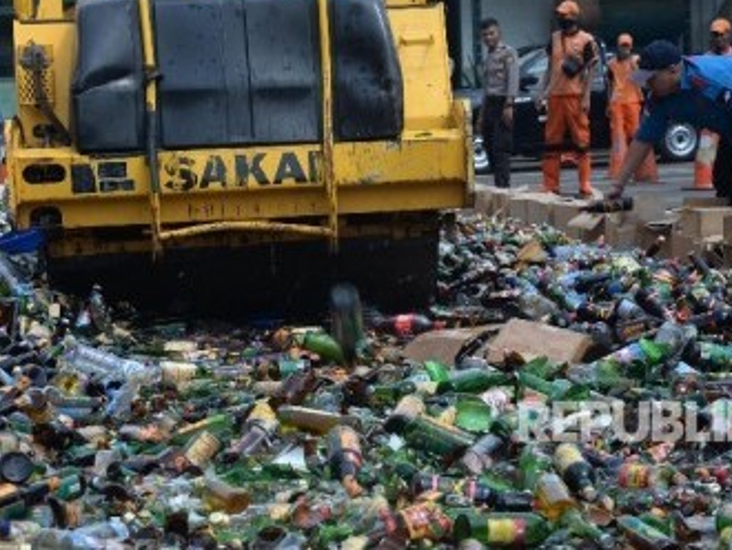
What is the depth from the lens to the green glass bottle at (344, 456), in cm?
543.9
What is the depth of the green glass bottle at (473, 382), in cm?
639.8
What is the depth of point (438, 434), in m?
5.660
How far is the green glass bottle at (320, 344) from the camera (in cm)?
744.5
